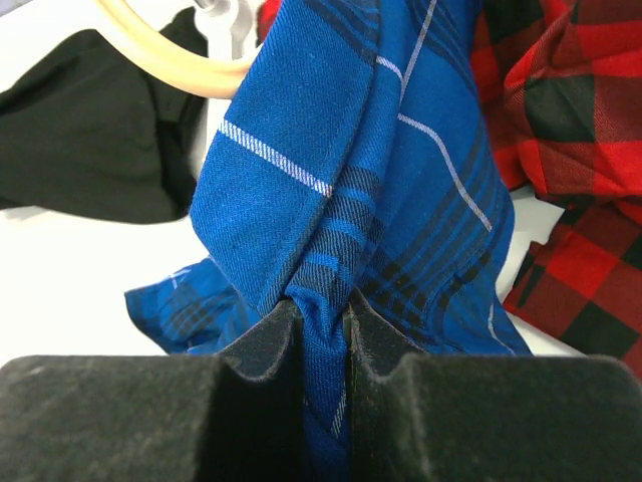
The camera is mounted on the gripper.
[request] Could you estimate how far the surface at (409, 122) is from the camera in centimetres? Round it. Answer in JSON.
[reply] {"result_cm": 15}
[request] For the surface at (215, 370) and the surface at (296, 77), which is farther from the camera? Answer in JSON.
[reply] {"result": "surface at (296, 77)"}
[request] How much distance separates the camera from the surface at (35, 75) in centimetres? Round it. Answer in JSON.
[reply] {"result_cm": 47}
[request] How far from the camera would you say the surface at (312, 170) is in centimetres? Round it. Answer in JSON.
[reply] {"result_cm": 12}
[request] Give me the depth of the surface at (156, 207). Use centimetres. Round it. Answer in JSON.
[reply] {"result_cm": 43}
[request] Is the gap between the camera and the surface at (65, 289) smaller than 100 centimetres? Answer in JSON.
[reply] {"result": true}
